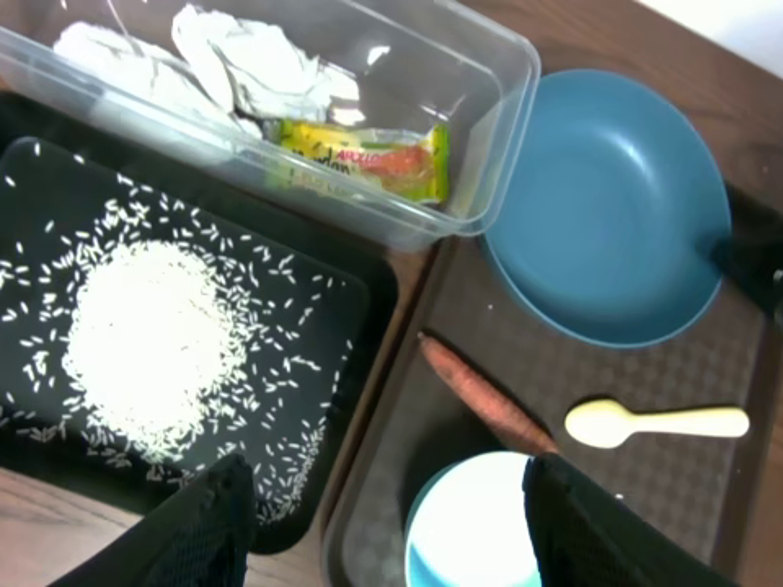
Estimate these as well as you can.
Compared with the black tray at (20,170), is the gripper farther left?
No.
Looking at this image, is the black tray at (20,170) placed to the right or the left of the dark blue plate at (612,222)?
left
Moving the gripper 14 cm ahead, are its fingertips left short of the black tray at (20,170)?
Yes.
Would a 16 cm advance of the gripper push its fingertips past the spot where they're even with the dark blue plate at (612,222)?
No.
